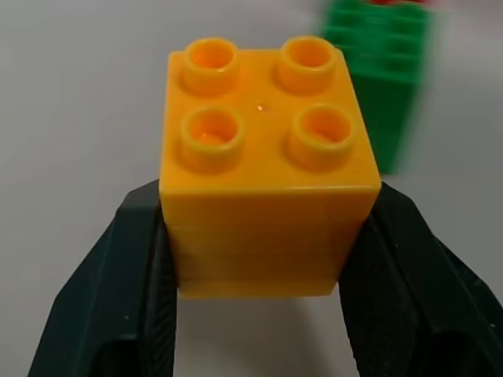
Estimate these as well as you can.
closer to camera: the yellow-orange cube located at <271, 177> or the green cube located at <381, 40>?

the yellow-orange cube

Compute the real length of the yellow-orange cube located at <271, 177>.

4.6 centimeters

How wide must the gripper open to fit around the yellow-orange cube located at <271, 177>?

3.3 centimeters

